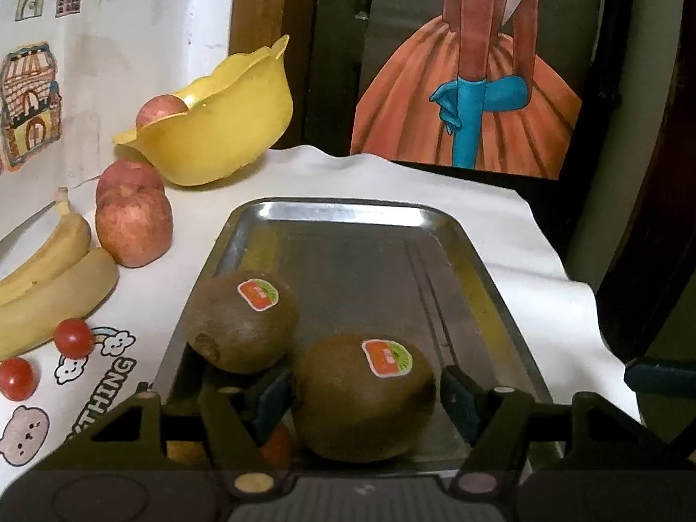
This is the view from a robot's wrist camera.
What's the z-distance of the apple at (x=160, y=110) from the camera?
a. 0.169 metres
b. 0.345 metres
b. 0.345 metres
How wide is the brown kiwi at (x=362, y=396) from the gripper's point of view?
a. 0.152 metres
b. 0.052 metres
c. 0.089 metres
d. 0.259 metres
b. 0.052 metres
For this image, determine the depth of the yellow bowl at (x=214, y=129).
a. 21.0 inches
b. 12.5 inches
b. 12.5 inches
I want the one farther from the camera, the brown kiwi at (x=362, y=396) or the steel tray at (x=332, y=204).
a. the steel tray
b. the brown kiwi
a. the steel tray
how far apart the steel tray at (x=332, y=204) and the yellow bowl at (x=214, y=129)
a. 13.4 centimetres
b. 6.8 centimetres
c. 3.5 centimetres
a. 13.4 centimetres
